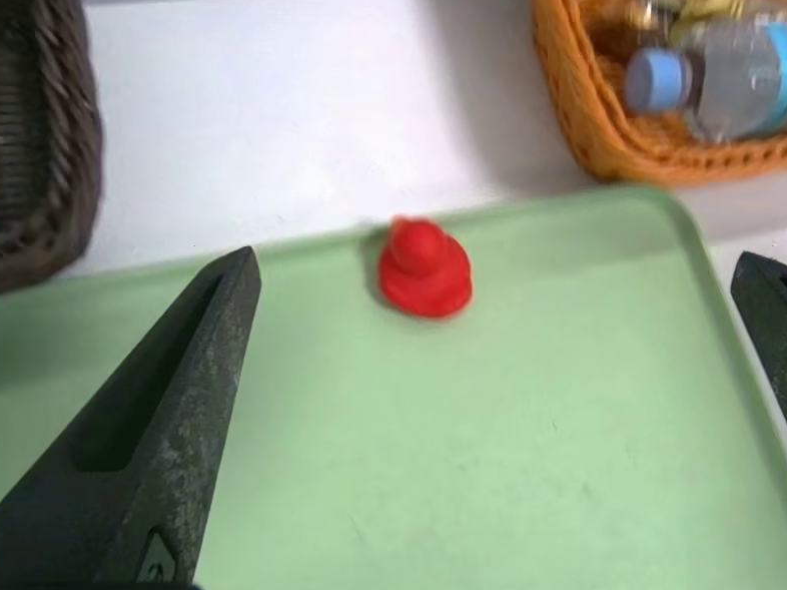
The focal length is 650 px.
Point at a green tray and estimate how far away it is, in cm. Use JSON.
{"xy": [507, 470], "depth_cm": 31.4}
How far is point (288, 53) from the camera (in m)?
0.373
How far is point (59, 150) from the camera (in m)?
0.223
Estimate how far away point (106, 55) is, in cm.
35.2
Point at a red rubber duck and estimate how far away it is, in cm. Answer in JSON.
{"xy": [427, 287], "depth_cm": 31.7}
